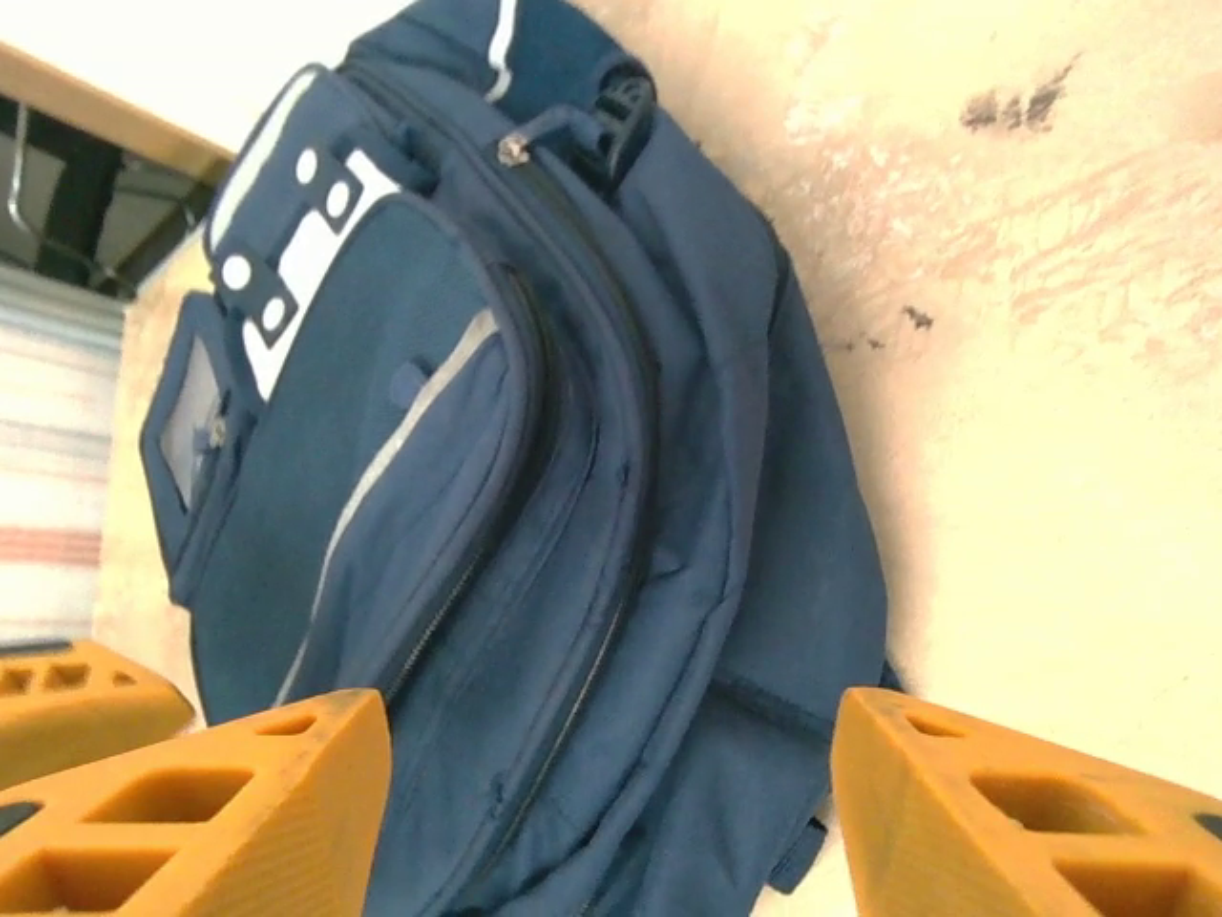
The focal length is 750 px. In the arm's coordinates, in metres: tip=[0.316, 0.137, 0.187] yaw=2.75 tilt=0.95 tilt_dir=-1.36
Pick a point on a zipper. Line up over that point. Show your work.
Zipper: pixel (510, 157)
Where the gripper would land: (976, 687)
Error right in the image ≈ -0.106 m
Error up in the image ≈ 0.175 m
Image right, in the arm's axes = (cos(yaw), sin(yaw)) = (cos(2.75), sin(2.75)) = (-0.924, 0.382)
Image up, in the arm's axes = (-sin(yaw), cos(yaw)) = (-0.382, -0.924)
Move = error right × image right + error up × image up = -0.106 × (-0.924, 0.382) + 0.175 × (-0.382, -0.924) = (0.031, -0.202) m
Goal = tip + move = (0.316, 0.137) + (0.031, -0.202) = (0.347, -0.065) m
Distance to move = √(0.031² + (-0.202)²) = 0.204 m
Already lined up (within 0.02 m)? 0.204 ≥ 0.02, so no
